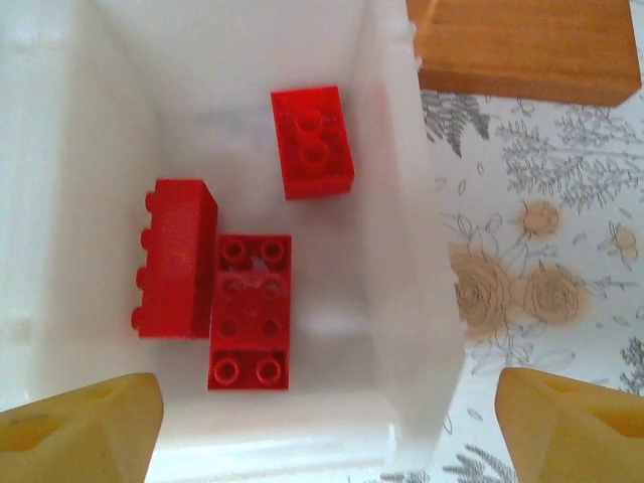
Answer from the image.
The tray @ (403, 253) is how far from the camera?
125 mm
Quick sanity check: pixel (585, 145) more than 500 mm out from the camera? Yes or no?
no
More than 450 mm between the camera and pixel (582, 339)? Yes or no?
no
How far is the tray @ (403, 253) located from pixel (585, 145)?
158 mm
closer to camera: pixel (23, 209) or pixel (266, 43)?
pixel (23, 209)
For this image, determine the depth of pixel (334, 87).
184 mm
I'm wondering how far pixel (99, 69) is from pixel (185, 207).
57 mm
